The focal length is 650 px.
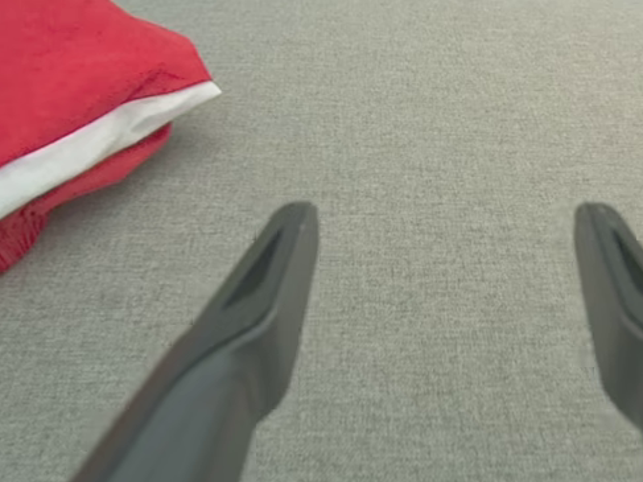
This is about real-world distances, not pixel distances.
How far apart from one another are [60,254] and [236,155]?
8.0cm

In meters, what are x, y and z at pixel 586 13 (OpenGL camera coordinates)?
(0.178, 0.154, -0.406)

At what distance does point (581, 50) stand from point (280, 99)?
0.597ft

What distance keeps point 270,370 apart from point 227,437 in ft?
0.039

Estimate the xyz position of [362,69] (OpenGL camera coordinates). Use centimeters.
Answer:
(2.1, 9.2, -33.9)

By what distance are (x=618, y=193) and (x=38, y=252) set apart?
0.229m

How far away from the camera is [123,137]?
24.9 centimetres

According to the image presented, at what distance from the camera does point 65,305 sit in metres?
0.234

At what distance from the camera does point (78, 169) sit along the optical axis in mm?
233

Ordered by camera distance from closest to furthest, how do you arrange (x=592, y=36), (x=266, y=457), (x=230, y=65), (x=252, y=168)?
(x=266, y=457) → (x=252, y=168) → (x=230, y=65) → (x=592, y=36)

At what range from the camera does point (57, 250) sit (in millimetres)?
251

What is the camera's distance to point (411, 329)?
22.0cm

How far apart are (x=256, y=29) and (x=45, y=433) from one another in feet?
0.834

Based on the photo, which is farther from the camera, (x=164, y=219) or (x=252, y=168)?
(x=252, y=168)

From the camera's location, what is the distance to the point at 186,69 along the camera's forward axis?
0.261m

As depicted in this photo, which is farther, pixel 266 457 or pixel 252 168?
pixel 252 168

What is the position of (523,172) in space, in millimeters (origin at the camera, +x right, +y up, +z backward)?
(88, 30, -271)

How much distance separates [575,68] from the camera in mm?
337

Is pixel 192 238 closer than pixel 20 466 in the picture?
No

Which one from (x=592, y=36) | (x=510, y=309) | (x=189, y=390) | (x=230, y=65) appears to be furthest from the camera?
(x=592, y=36)

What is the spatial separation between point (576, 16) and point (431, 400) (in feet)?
1.020

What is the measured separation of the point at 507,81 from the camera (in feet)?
1.078

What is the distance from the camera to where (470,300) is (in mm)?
227
